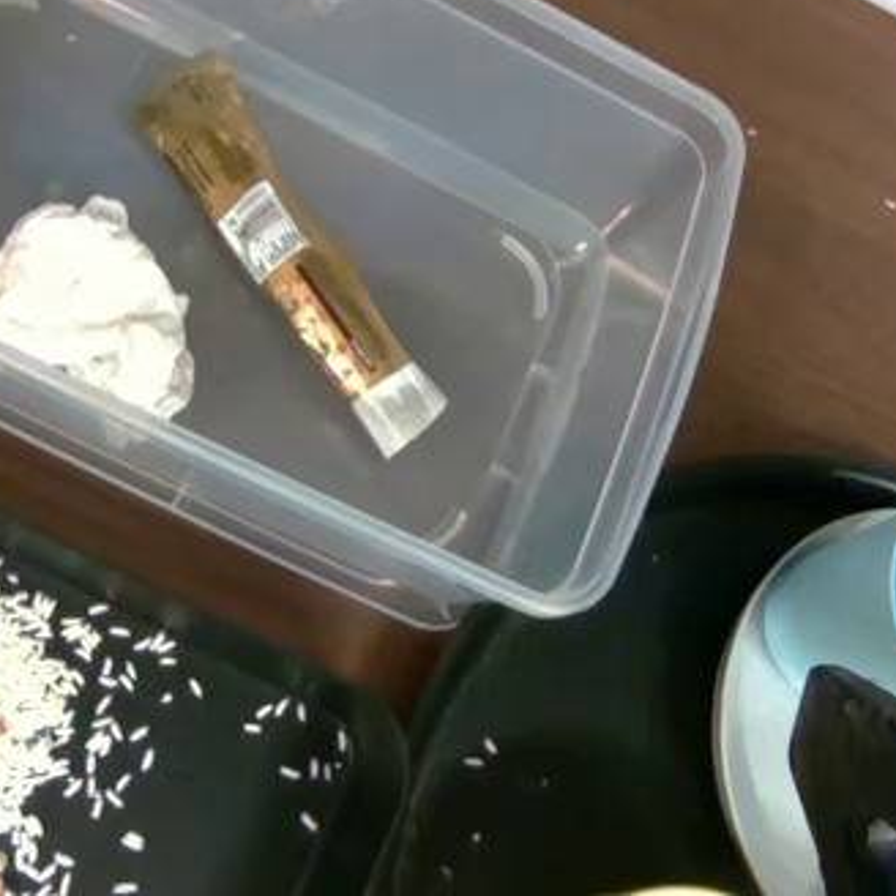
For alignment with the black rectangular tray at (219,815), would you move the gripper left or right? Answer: Left
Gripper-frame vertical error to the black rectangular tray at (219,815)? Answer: 7.0 inches down
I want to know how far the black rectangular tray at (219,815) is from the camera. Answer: Approx. 11.6 inches
